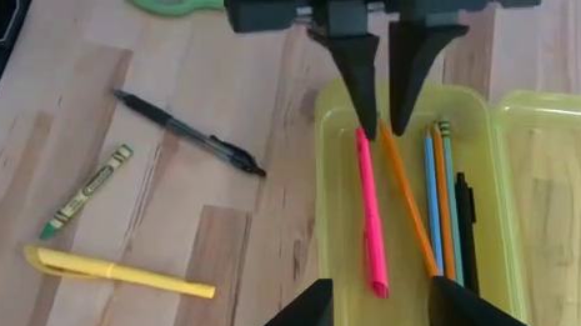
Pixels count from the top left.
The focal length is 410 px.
Question: Between the green crayon at pixel (121, 155) and the blue pencil at pixel (435, 230), which object is the closer one to the gripper's fingertips? Answer in JSON.
Answer: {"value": "blue pencil"}

Question: State whether the green crayon at pixel (121, 155) lies to the right or left of the box at pixel (579, 229) as seen in the image. Answer in JSON.
Answer: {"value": "left"}

Question: The green crayon at pixel (121, 155) is fixed in place; which horizontal direction should the pink marker at pixel (374, 234) be shifted to reach it? Answer in JSON.
Answer: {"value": "left"}

Question: For reaching the green crayon at pixel (121, 155), does the box at pixel (579, 229) go up or down in the picture? Answer in JSON.
Answer: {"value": "up"}

Question: Picture-wise, is the green crayon at pixel (121, 155) up or down from the pink marker at pixel (374, 234)? Answer in JSON.
Answer: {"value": "up"}

